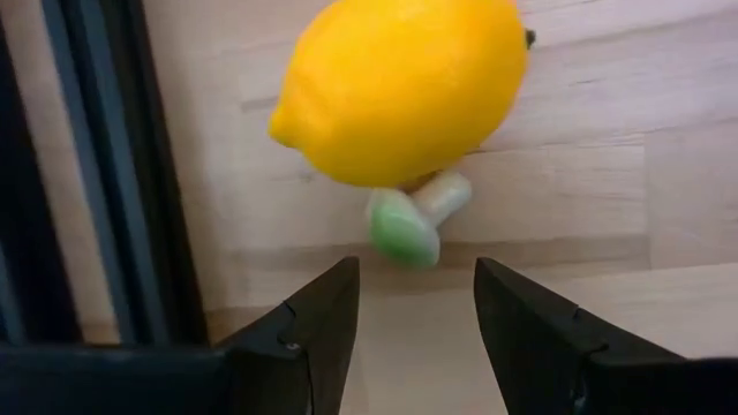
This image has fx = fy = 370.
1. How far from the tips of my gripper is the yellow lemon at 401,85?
Approximately 55 mm
